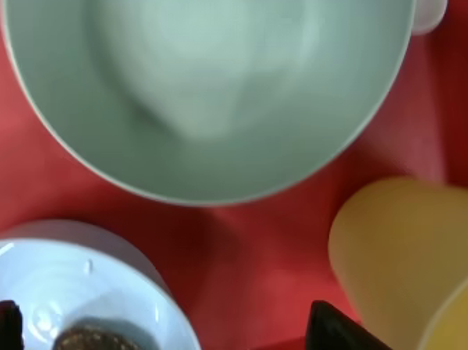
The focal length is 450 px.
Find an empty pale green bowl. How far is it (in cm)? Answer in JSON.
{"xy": [207, 46], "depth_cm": 17.5}
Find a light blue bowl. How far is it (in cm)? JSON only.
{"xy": [42, 329], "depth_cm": 19.4}
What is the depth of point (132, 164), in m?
0.155
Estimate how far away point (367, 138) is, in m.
0.187
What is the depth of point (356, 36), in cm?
15.0
